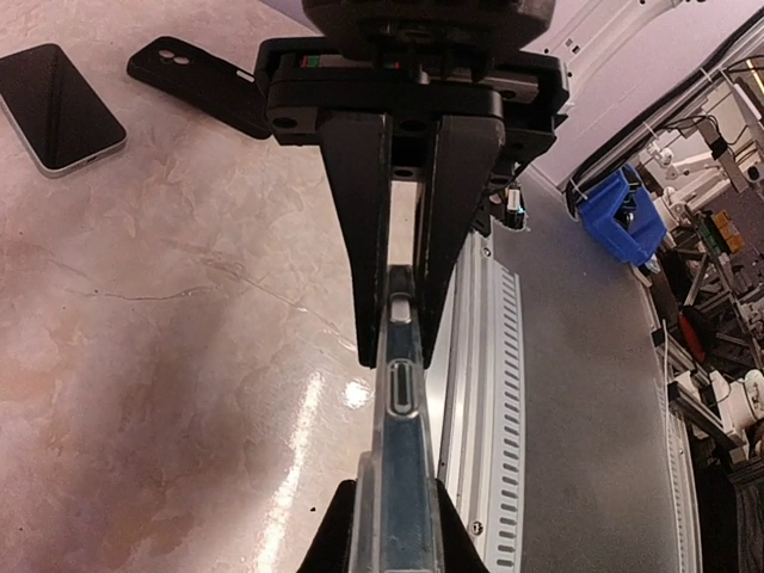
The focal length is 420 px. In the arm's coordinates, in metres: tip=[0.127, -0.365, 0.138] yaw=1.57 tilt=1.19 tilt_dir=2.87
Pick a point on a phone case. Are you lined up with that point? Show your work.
Phone case: at (173, 66)
Going straight down, the gripper lands at: (244, 524)
Gap right in the image ≈ -0.143 m
Gap up in the image ≈ 0.328 m
Image right, in the arm's axes = (cos(yaw), sin(yaw)) = (cos(1.57), sin(1.57)) = (0.001, 1.000)
Image up, in the arm's axes = (-sin(yaw), cos(yaw)) = (-1.000, 0.001)
Move = gap right · image right + gap up · image up = -0.143 · (0.001, 1.000) + 0.328 · (-1.000, 0.001) = (-0.328, -0.143) m
Goal = tip + move = (0.127, -0.365) + (-0.328, -0.143) = (-0.201, -0.508) m
Distance to move = √((-0.328)² + (-0.143)²) = 0.358 m
Lined up (within 0.02 m)? 0.358 ≥ 0.02, so no
